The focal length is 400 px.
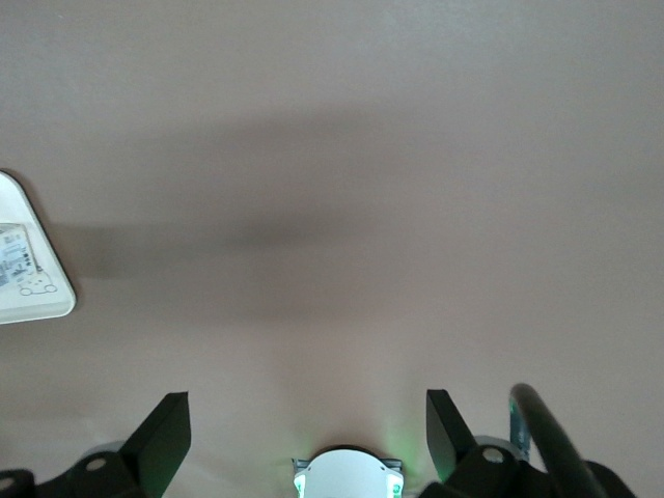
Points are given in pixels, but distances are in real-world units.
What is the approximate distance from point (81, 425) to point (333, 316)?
513mm

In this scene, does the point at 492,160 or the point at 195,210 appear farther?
the point at 195,210

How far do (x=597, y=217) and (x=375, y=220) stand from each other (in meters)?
0.262

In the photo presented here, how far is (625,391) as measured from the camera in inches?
22.54

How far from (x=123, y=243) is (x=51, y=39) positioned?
0.245 meters

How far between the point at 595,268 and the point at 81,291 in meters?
0.697

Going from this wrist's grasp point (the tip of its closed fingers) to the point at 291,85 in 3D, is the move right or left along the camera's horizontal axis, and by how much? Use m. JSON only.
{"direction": "left", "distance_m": 0.037}

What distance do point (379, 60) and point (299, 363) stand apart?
0.422 meters

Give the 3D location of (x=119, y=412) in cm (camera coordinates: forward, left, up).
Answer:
(67.7, 36.5, -27.5)

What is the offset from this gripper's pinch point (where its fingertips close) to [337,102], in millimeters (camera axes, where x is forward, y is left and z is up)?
(278, -14, 223)

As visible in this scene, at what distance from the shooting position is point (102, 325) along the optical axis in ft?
1.970

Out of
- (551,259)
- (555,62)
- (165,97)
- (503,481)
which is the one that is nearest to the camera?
(503,481)

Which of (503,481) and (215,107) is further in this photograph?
(215,107)

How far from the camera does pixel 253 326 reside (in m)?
0.577

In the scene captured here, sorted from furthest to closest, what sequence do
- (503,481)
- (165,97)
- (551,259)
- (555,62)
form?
(551,259) → (165,97) → (555,62) → (503,481)

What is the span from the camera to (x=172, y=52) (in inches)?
17.07

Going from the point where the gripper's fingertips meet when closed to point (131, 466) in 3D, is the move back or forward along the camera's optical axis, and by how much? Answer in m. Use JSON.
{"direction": "back", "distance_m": 0.053}

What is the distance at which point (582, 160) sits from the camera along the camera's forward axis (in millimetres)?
445

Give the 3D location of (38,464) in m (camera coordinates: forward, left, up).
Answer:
(0.754, 0.560, -0.405)

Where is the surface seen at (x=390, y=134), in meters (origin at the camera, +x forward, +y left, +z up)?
(0.451, -0.063, 0.131)

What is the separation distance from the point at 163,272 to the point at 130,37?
0.288 meters

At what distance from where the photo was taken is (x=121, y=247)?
0.541 meters

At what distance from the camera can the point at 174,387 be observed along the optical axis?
64.2 cm

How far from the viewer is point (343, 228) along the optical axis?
503 millimetres

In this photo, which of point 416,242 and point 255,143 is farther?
point 416,242

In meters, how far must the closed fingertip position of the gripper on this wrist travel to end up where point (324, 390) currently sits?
0.480

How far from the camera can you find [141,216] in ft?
1.703
